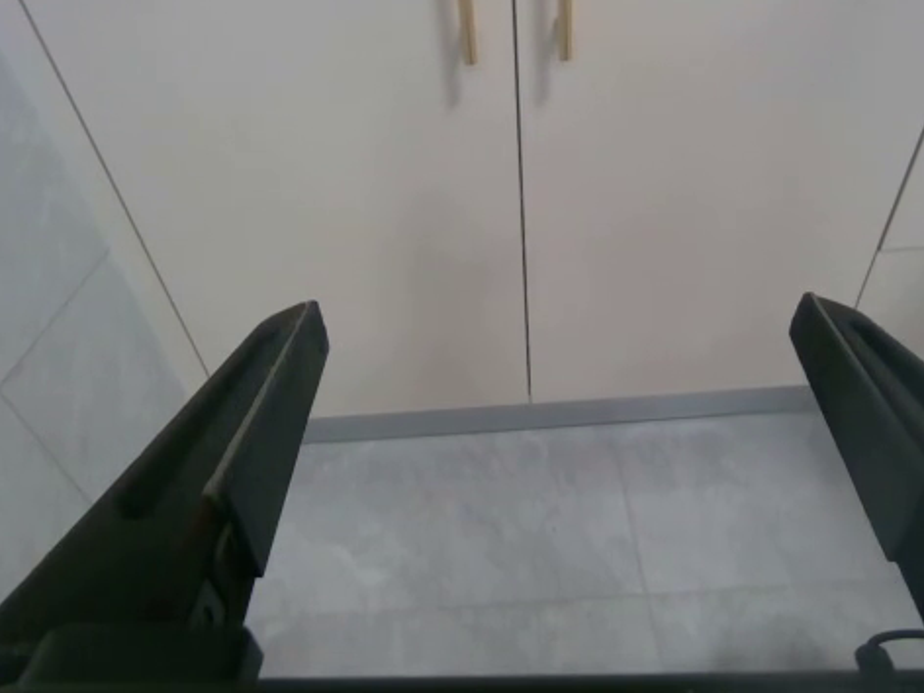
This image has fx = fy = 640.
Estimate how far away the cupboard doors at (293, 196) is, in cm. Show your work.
Real size ≈ 36.9 cm
Edges: (128, 203), (517, 188)
Apparent size = √((517 - 128)² + (203 - 188)²) = 389 px
Depth = focal length · real size / apparent size = 640 · 36.9 / 389 = 60.7 cm
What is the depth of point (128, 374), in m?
0.646
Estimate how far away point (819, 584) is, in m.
0.761
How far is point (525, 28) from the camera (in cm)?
51.2
